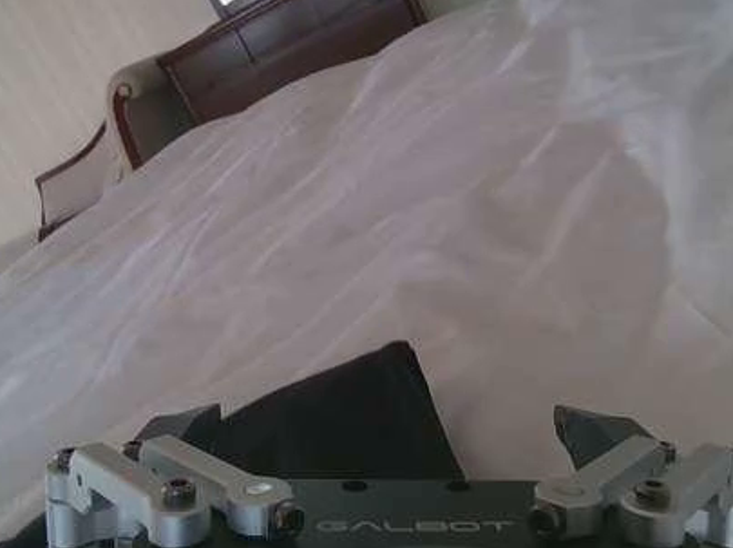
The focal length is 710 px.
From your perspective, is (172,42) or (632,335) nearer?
(632,335)

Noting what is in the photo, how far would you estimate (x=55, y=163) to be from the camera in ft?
12.823

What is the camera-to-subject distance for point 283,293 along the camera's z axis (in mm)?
479

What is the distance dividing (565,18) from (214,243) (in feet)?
1.534

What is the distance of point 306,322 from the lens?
0.423m

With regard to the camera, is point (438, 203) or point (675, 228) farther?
point (438, 203)

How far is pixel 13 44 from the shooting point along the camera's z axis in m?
3.647

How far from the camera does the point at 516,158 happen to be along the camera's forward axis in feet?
1.711

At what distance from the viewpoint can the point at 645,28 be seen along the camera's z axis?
2.093 ft

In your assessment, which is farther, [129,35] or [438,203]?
[129,35]

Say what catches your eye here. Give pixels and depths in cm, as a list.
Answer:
- black fabric (328, 415): 27.2 cm

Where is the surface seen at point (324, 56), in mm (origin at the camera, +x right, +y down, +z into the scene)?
(-182, -951, 3079)

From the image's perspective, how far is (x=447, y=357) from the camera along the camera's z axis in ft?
1.075

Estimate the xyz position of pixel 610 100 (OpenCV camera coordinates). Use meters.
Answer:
(0.185, -0.131, 0.534)

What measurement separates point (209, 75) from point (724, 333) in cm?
314.6

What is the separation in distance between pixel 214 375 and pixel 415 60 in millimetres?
802

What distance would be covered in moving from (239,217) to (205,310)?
0.652ft

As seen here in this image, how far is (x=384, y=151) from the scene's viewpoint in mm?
666
